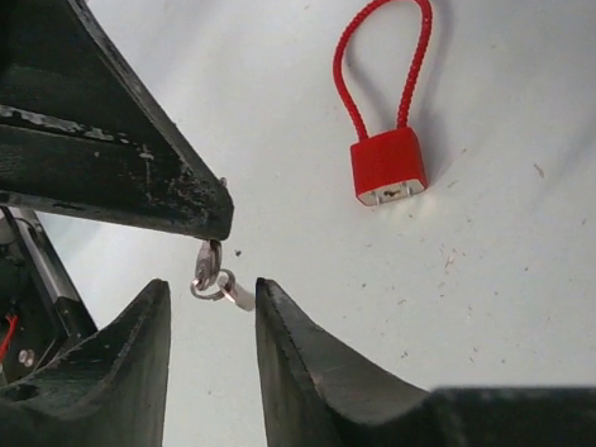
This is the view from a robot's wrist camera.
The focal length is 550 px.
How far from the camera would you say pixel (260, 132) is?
0.368 m

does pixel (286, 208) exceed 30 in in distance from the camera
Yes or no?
no

